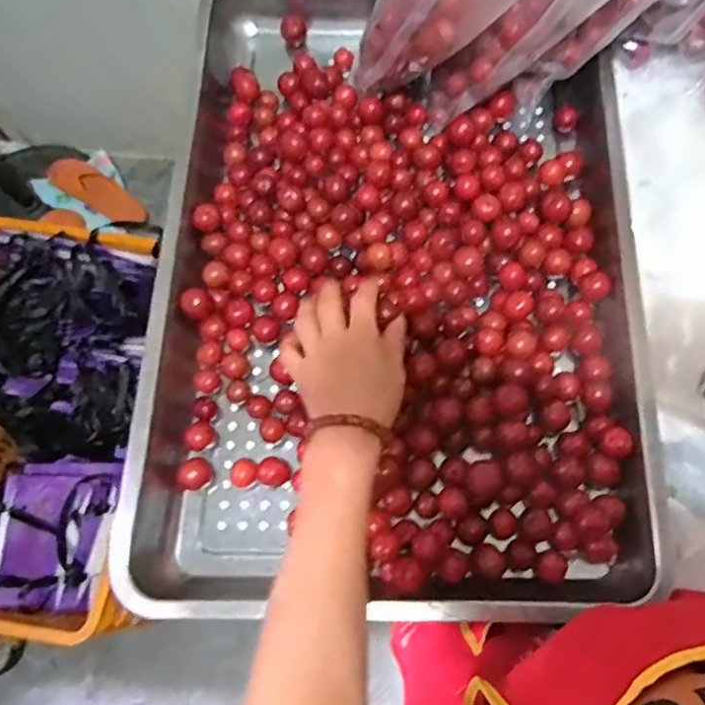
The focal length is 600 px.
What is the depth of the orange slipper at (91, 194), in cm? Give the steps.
Opposite edges: (54, 163), (146, 221)
Real size across the line of sight ≈ 28.4 cm
Apparent size = √((146 − 54)² + (221 − 163)²) = 109 px
Distance = focal length × real size / apparent size = 600 × 28.4 / 109 = 156.3 cm
